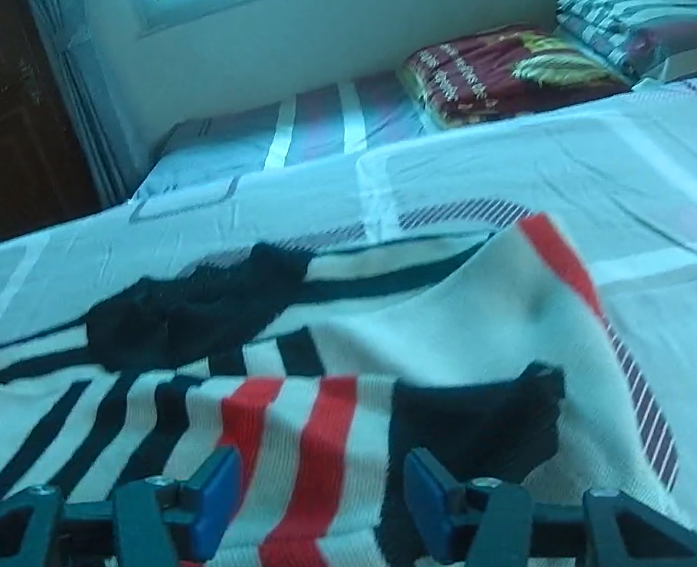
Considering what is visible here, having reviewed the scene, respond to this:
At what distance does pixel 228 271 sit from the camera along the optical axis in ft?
1.154

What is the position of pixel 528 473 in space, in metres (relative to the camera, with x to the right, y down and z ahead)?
(0.066, 0.068, 0.180)

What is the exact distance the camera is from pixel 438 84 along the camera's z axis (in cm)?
127.0

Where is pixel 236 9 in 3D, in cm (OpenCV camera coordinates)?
(-37.4, -95.9, 167.6)

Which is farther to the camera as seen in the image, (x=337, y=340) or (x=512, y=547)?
(x=337, y=340)

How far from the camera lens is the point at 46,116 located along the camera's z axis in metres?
1.792

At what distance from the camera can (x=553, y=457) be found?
0.181 m

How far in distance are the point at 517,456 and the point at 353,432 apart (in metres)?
0.066

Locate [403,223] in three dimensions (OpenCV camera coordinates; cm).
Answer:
(3.8, -4.2, 37.5)

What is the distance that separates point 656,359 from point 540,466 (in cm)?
9.6

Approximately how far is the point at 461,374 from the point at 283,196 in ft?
0.869

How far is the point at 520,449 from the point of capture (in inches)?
7.26

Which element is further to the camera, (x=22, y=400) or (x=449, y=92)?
(x=449, y=92)

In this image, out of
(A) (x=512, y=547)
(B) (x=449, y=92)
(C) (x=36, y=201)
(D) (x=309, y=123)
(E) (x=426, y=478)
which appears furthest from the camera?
(C) (x=36, y=201)

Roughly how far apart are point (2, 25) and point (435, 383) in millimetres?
2157

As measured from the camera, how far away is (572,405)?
0.645 ft

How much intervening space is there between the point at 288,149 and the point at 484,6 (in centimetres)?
94.0

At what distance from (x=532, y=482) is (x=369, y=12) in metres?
1.835

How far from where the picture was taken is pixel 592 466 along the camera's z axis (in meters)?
0.172

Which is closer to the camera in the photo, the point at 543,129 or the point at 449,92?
the point at 543,129

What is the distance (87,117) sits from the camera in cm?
172.2

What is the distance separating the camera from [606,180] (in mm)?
367

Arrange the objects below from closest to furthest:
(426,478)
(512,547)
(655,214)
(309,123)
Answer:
(512,547), (426,478), (655,214), (309,123)
